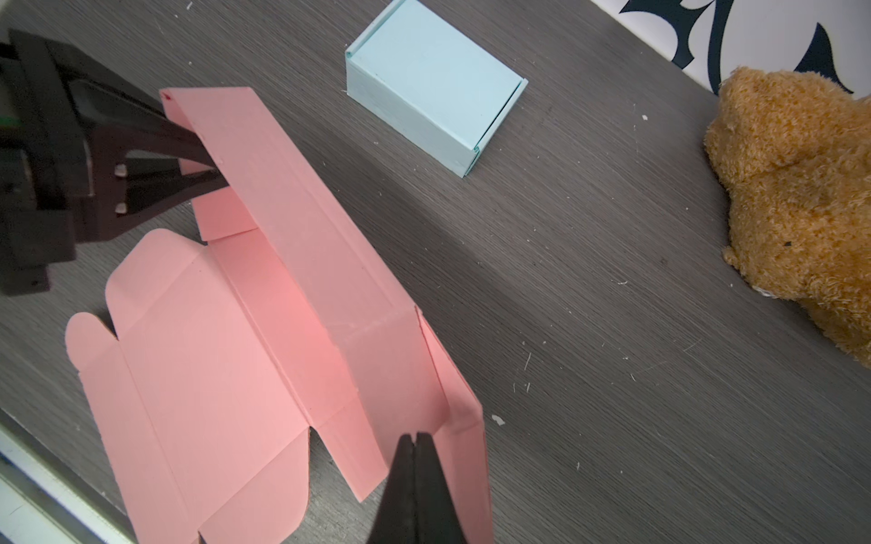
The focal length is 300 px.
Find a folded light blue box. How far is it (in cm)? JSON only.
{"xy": [433, 85], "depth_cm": 29.0}
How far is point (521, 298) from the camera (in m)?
0.299
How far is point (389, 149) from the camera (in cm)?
31.4
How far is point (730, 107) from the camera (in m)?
0.311
